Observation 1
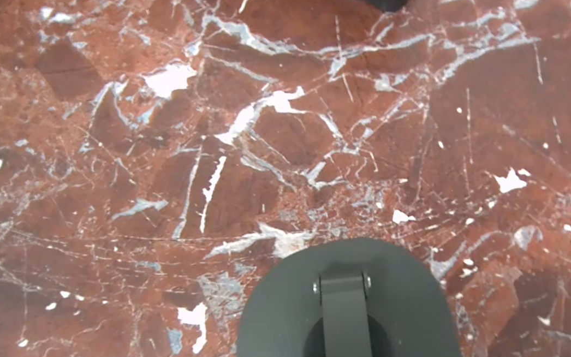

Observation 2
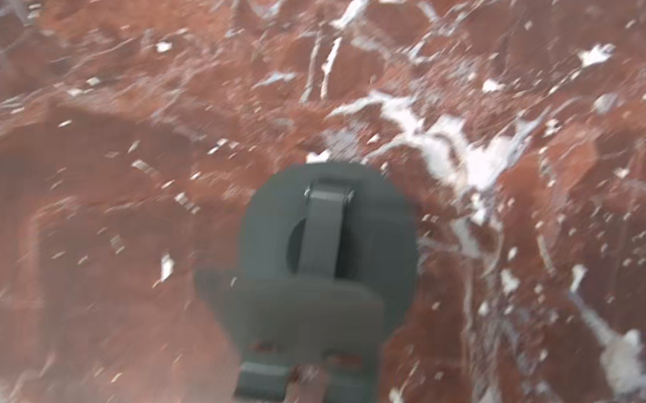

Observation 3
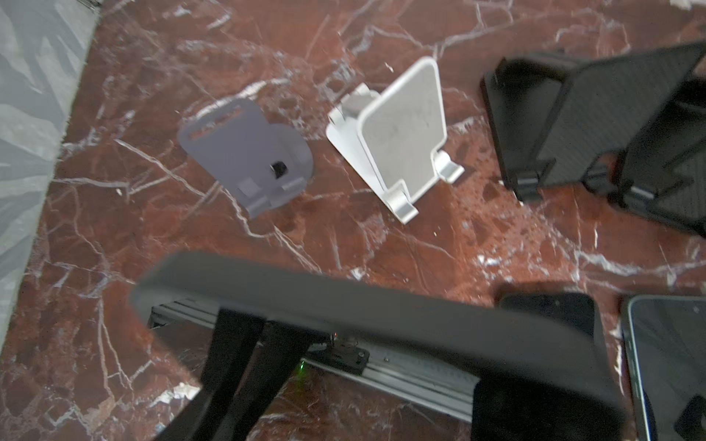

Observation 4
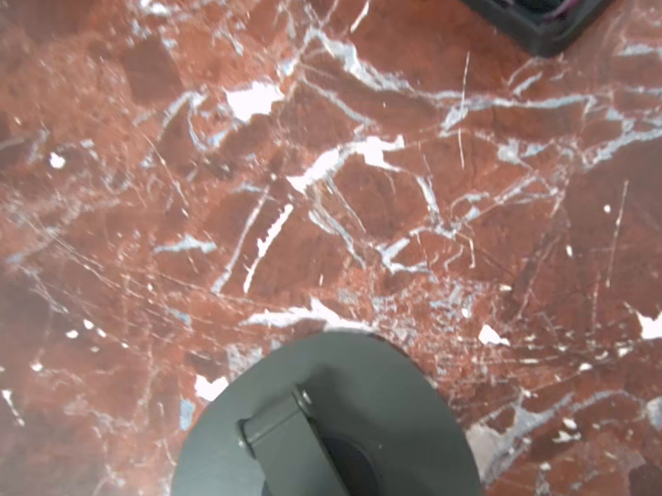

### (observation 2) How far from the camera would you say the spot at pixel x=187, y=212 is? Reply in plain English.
Approximately 22cm.

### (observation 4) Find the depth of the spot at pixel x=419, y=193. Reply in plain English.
Maybe 14cm.

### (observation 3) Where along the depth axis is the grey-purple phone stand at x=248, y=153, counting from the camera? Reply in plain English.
That's 19cm.

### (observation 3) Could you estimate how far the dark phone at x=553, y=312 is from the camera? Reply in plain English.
Roughly 19cm from the viewpoint.

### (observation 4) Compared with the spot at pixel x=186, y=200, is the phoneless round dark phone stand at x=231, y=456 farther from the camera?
No

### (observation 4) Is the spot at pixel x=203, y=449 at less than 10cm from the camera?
No

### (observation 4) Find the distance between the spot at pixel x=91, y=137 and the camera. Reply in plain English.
That's 18cm.

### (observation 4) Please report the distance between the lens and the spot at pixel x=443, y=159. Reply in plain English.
I'd say 15cm.

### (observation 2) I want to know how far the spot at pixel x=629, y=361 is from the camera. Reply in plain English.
18cm from the camera.

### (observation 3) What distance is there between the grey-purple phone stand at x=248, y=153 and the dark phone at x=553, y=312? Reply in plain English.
26cm or so.

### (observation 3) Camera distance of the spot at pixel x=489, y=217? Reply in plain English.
About 22cm.

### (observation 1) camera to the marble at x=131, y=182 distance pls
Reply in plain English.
Depth: 17cm.

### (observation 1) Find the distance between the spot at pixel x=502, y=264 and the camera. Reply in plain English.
It's 13cm away.

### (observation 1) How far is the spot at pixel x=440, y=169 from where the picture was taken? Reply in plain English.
About 15cm.

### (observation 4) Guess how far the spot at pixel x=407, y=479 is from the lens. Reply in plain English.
The spot at pixel x=407, y=479 sits about 11cm away.

